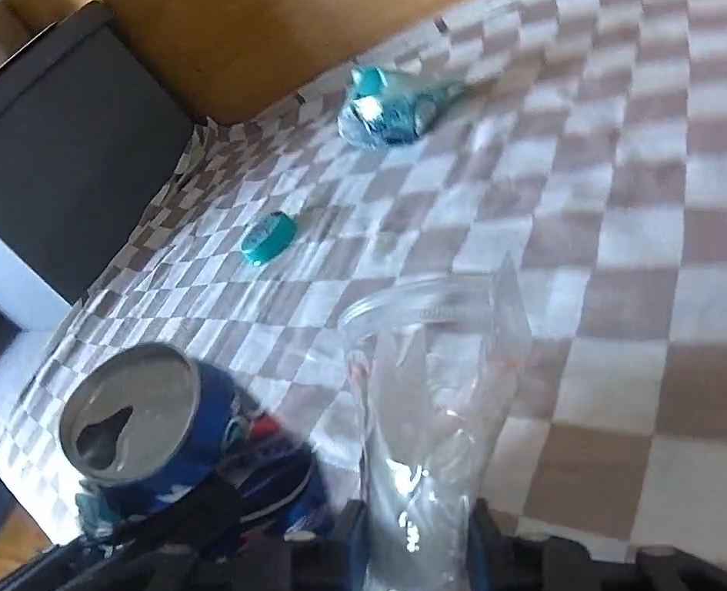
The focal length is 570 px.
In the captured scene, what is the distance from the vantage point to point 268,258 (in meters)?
0.454

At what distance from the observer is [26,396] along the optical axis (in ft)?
2.139

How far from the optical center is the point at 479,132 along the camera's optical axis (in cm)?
38.7

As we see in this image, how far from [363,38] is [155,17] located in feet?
1.140

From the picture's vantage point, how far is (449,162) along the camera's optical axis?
0.381m

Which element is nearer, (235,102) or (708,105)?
(708,105)

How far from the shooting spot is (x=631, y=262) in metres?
0.222

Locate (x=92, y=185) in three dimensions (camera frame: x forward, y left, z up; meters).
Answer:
(0.762, 0.396, 0.170)

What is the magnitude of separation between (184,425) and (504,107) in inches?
12.92

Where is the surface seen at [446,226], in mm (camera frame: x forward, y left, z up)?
(327, -47, 40)

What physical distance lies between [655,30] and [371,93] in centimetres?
21.7

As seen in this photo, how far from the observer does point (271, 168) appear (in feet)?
2.051

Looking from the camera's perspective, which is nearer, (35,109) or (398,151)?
(398,151)

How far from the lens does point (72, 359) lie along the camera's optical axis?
0.643 m

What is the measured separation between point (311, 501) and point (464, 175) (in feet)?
0.761

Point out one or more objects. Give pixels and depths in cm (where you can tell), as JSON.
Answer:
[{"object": "wrapper", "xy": [394, 108], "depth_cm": 41.1}, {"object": "clear plastic bag", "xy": [432, 408]}, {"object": "can", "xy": [155, 431], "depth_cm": 16.1}, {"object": "cap", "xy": [268, 238], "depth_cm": 45.1}]

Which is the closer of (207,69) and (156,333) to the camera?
(156,333)

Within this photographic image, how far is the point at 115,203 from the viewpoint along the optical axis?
0.786m
